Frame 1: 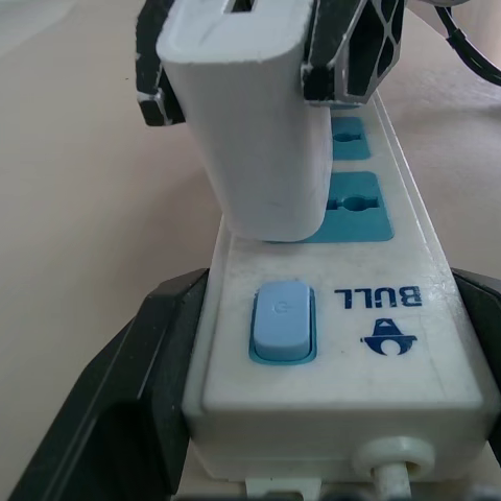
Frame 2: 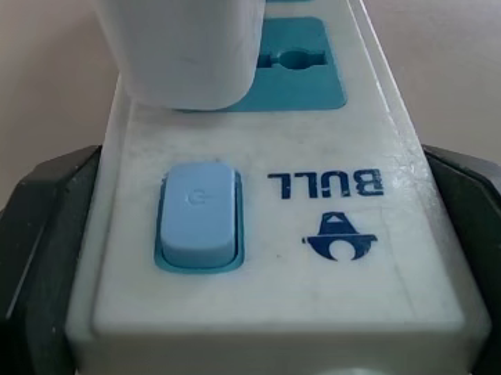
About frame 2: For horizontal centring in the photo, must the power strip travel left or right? Left.
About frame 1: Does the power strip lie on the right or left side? Right.
